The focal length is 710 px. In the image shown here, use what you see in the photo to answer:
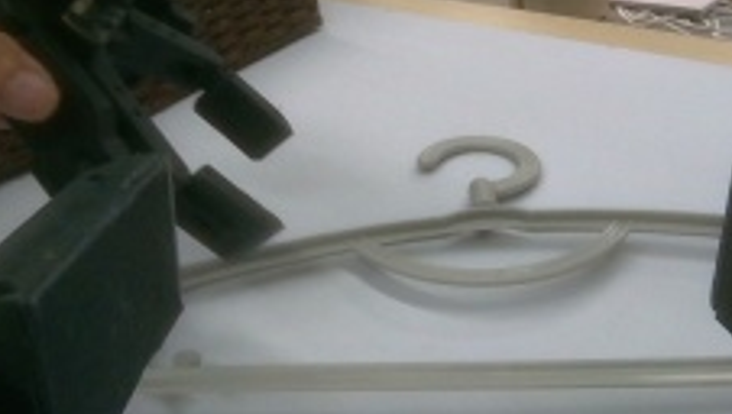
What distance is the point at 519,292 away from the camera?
285 millimetres

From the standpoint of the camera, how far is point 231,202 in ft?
0.836

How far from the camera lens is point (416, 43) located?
507 mm

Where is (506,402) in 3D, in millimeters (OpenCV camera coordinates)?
(47, 65, 242)

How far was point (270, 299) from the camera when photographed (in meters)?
0.297

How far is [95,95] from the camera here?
21.9 cm

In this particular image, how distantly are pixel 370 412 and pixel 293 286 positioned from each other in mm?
75

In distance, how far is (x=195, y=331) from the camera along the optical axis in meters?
0.287

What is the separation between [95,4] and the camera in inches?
8.82

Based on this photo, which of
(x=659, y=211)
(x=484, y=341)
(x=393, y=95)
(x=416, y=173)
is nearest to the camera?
(x=484, y=341)

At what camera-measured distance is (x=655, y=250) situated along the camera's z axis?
0.295m

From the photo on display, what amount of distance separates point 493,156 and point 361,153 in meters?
0.073

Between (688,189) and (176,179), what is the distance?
0.758 ft

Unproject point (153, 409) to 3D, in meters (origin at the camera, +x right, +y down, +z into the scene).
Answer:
(-0.075, 0.071, 0.257)

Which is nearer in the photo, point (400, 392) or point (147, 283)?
point (147, 283)

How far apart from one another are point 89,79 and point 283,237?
0.443 ft

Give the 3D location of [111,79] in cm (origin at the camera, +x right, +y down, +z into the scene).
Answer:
(-8.1, -4.1, 22.2)

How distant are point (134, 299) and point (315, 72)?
0.411 m

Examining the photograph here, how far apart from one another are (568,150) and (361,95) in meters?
0.142

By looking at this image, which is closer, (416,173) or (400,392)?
(400,392)

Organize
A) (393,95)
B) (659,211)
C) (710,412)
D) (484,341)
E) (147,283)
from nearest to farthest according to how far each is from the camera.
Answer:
(147,283) < (710,412) < (484,341) < (659,211) < (393,95)

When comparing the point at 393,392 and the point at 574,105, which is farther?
the point at 574,105

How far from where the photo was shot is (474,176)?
0.356 m
